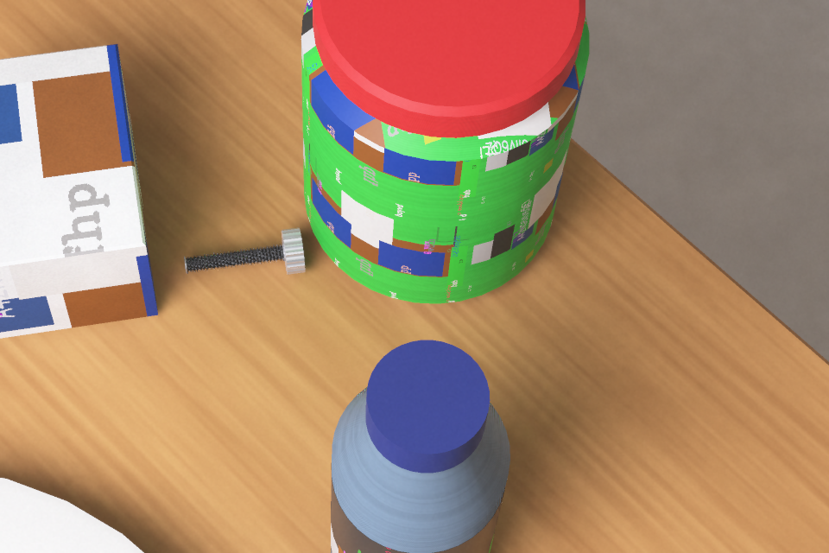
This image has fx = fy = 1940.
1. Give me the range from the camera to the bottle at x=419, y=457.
466 mm
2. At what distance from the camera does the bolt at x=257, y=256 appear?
614 mm
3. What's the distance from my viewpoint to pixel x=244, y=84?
653 mm
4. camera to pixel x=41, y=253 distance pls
566 mm
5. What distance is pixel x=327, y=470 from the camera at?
593 mm
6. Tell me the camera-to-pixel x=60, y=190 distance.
576 mm
